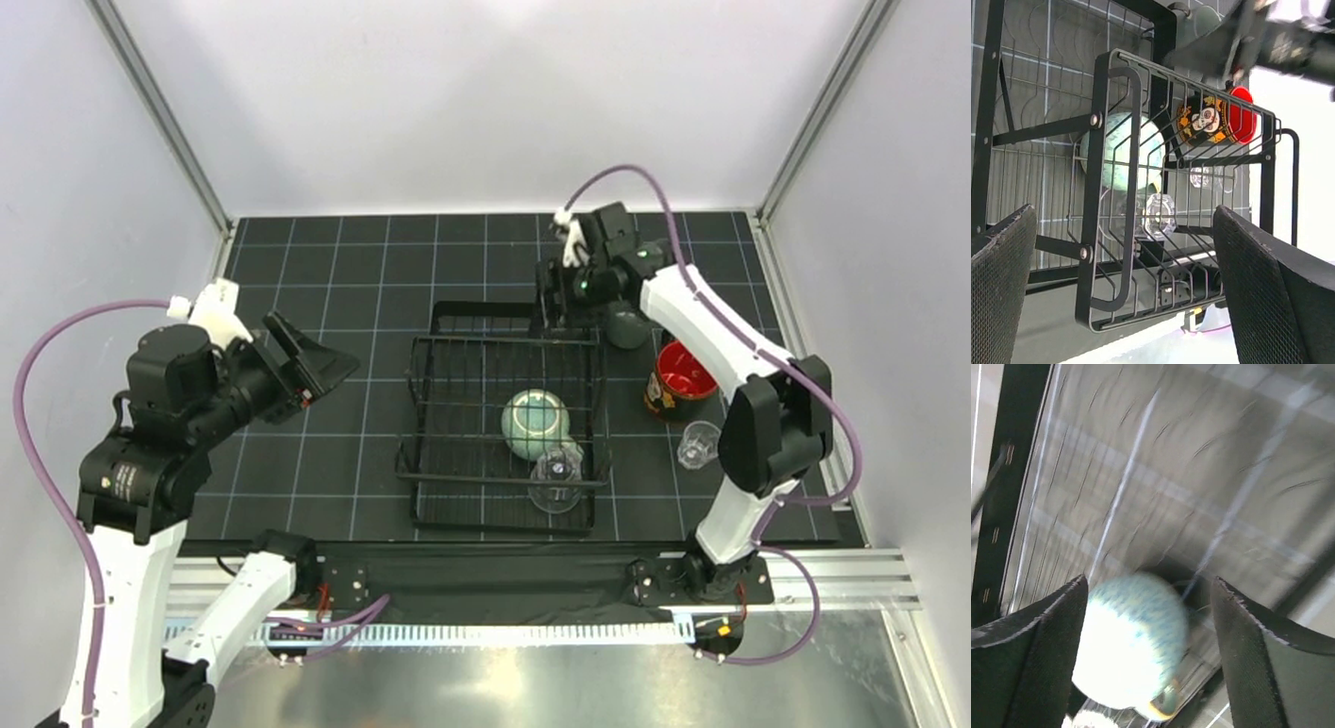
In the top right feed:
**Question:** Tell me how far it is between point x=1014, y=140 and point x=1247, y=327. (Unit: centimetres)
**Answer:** roughly 30.4 cm

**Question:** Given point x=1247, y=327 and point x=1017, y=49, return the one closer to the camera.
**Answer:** point x=1247, y=327

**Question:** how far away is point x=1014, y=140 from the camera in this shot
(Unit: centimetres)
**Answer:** roughly 35.2 cm

